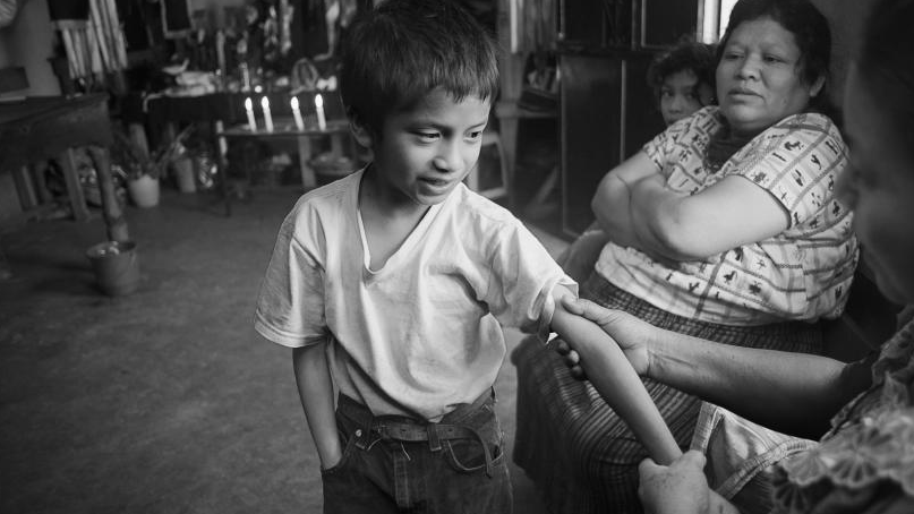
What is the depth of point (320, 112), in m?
5.66
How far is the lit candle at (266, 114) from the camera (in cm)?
583.6
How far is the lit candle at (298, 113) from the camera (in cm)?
582.8
